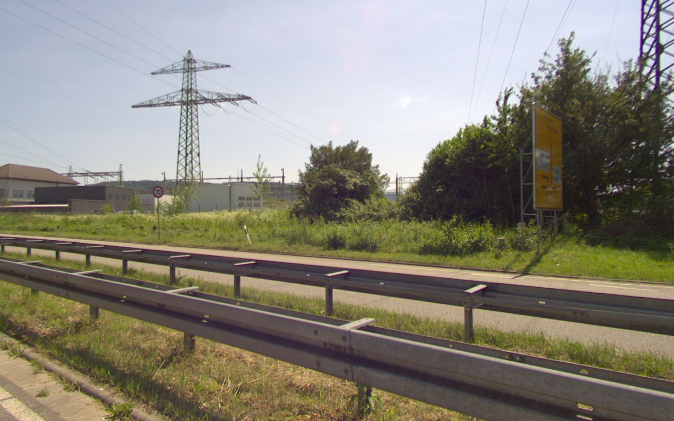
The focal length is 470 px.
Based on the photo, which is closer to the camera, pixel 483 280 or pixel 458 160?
pixel 483 280

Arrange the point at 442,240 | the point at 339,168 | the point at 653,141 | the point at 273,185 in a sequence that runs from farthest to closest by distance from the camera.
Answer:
the point at 273,185
the point at 339,168
the point at 653,141
the point at 442,240

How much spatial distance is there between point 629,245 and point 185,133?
184 feet

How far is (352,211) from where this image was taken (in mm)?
28673

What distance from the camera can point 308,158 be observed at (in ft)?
116

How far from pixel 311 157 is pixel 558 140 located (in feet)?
66.5

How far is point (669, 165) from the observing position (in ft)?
67.3

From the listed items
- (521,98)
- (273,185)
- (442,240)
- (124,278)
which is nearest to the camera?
(124,278)

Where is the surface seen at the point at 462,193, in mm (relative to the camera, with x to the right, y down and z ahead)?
(6814, -946, 26129)

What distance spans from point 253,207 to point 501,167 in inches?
848

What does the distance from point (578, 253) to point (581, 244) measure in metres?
1.73

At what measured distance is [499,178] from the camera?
26.2 metres

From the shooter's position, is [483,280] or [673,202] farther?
[673,202]

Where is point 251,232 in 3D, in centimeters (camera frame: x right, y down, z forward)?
(-474, 119, 2560)

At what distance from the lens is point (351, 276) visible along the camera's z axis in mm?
12516

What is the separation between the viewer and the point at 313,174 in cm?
3297

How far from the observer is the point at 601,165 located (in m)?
22.8

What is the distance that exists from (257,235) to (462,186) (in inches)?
446

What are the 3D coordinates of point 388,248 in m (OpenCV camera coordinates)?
(2.02, 1.46, 18.85)

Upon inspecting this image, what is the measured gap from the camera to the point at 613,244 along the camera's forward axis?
62.2 ft

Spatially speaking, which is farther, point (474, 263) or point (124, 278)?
point (474, 263)

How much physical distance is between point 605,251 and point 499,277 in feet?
18.0

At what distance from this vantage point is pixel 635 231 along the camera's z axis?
19424 millimetres
